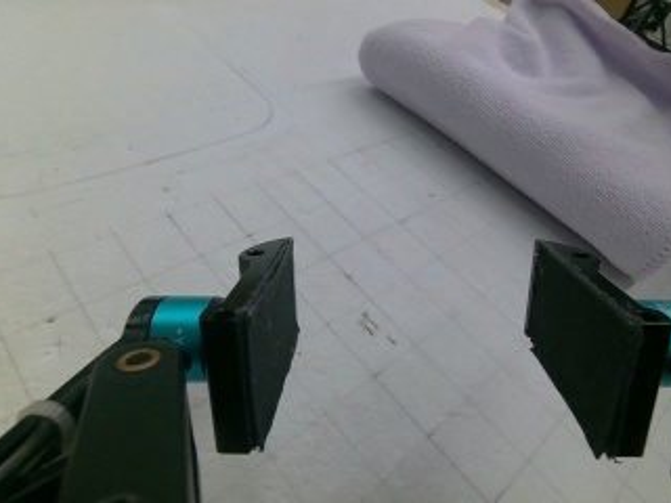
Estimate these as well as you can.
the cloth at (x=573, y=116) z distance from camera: 21.0 cm
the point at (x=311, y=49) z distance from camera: 29.8 cm
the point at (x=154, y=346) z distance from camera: 7.1 cm
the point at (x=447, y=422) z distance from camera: 13.6 cm
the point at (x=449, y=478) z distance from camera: 12.5 cm
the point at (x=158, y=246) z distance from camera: 16.4 cm
